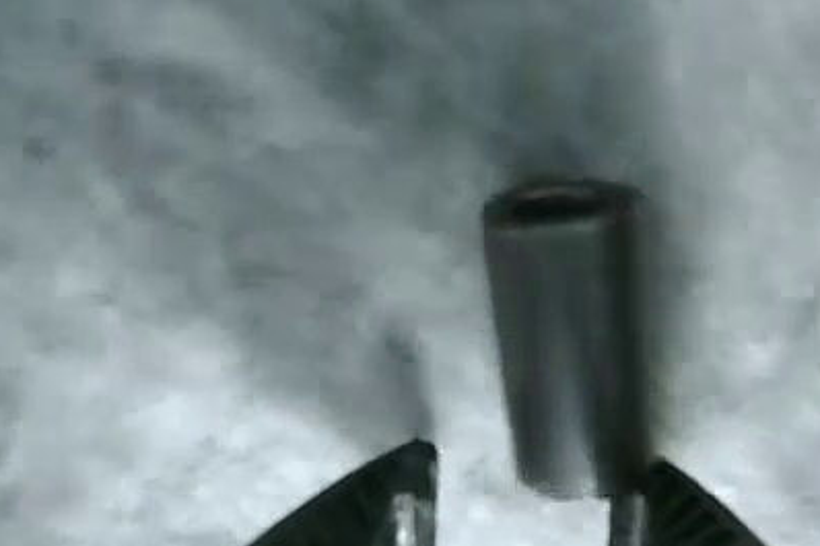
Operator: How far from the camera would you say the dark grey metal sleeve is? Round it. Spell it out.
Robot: Four inches.
